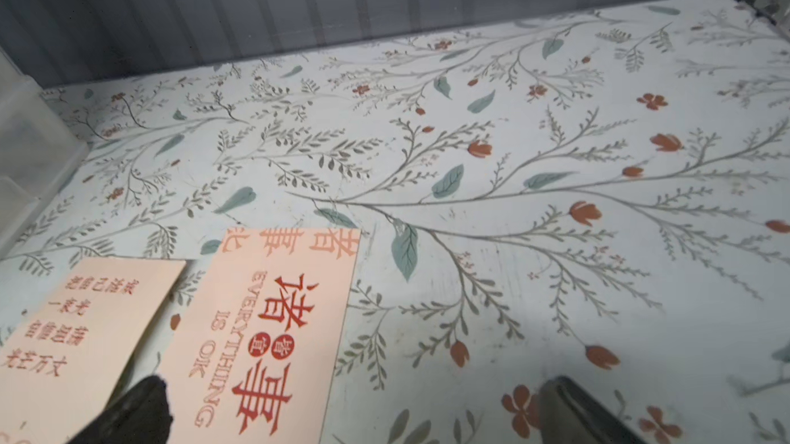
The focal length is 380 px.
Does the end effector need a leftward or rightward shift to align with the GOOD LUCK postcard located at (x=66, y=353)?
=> I'd say left.
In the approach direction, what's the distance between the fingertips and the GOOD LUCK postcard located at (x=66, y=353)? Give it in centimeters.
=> 8.6 cm along the approach axis.
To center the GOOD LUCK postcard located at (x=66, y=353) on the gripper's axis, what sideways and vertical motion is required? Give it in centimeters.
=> The gripper should go 16.3 cm to the left and 8.6 cm down.
